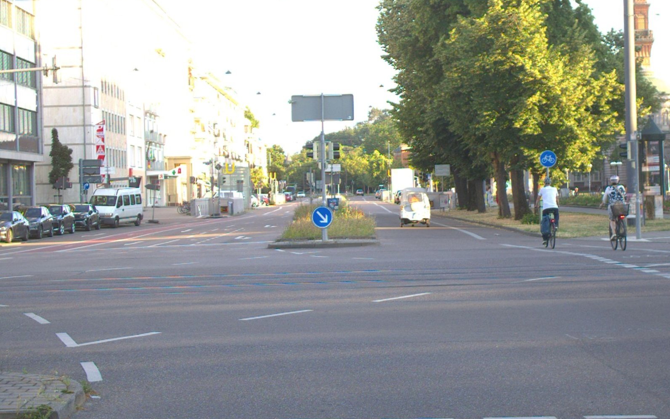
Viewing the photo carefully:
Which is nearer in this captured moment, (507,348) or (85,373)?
(85,373)

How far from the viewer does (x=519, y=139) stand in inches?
2488

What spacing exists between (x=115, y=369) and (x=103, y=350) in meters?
1.67

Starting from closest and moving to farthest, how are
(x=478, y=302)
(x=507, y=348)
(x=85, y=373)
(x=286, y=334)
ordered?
(x=85, y=373), (x=507, y=348), (x=286, y=334), (x=478, y=302)

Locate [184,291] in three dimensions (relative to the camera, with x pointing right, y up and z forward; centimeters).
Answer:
(-240, -129, 2300)

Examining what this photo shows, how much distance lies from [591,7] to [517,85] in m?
10.8

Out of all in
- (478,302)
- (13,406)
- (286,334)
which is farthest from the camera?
(478,302)

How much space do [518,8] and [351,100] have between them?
52.2ft

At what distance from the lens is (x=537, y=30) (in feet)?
192

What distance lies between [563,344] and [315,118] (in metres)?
31.9

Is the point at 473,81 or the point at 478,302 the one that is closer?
the point at 478,302

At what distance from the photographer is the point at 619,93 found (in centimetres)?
6059

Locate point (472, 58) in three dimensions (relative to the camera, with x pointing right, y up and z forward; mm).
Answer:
(5902, 6424, 61985)

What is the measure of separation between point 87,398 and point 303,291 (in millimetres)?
11620

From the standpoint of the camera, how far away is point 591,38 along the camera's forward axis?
60.2 m

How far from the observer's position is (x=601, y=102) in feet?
194

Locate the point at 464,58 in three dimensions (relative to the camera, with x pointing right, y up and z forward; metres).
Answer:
(5.82, 6.78, 65.09)

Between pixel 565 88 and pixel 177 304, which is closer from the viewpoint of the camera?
pixel 177 304

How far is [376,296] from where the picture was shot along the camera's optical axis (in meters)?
20.7

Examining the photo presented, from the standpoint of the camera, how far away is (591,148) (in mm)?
59545

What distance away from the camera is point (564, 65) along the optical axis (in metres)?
56.4

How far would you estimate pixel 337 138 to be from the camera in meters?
46.1

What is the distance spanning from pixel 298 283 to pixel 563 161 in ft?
96.0
